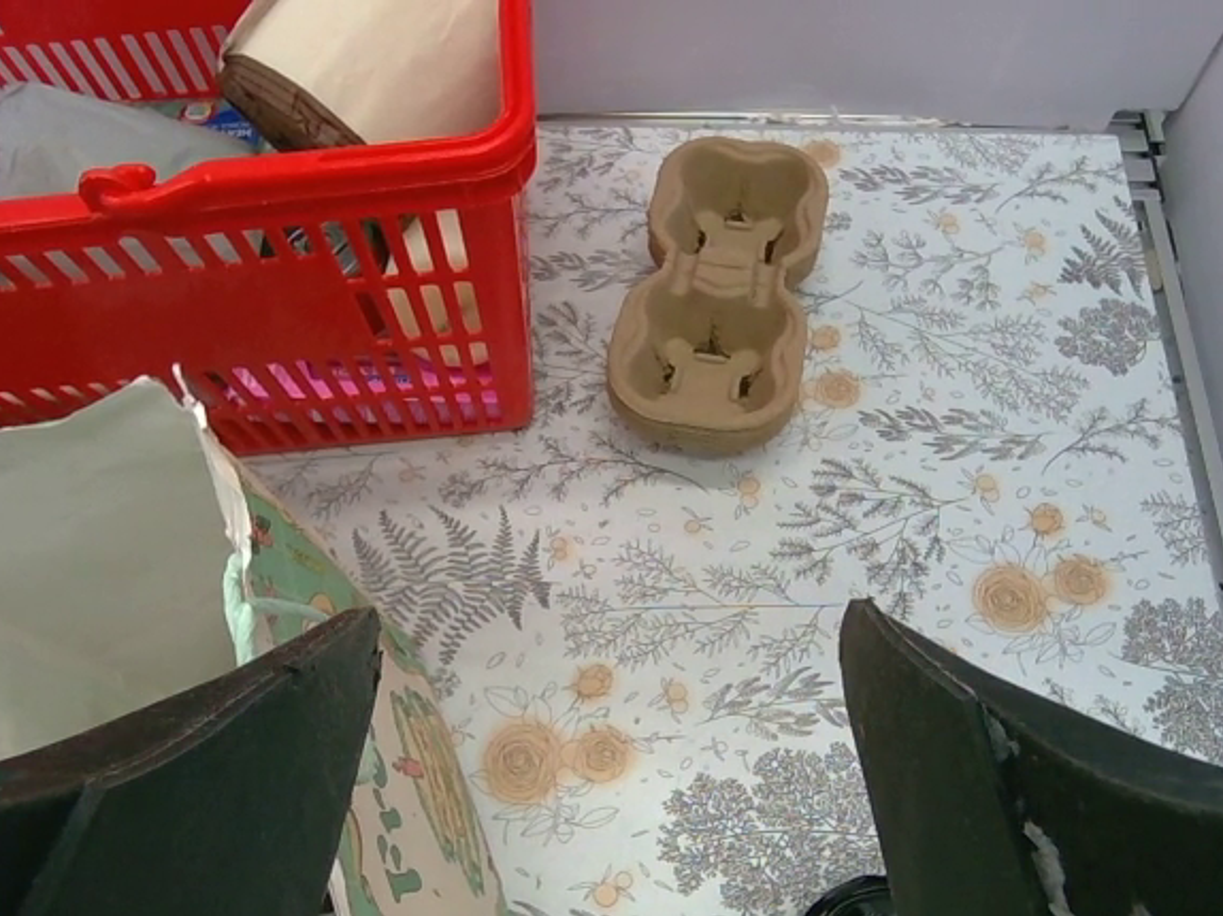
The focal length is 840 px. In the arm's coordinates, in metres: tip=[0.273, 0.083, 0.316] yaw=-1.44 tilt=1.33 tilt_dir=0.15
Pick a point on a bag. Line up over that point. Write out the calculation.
Bag: pixel (105, 554)
Spot straight below the gripper: (656, 822)
Gap right in the image ~ -0.175 m
Gap up in the image ~ 0.062 m
Image right, in the arm's axes = (cos(yaw), sin(yaw)) = (cos(-1.44), sin(-1.44)) = (0.130, -0.991)
Image up, in the arm's axes = (-sin(yaw), cos(yaw)) = (0.991, 0.130)
Move = gap right * image right + gap up * image up = -0.175 * (0.130, -0.991) + 0.062 * (0.991, 0.130) = (0.039, 0.181) m
Goal = tip + move = (0.273, 0.083) + (0.039, 0.181) = (0.312, 0.264) m
Length of the move = sqrt(0.039**2 + 0.181**2) = 0.185 m
Already lined up (within 0.02 m)? 0.185 >= 0.02, so no
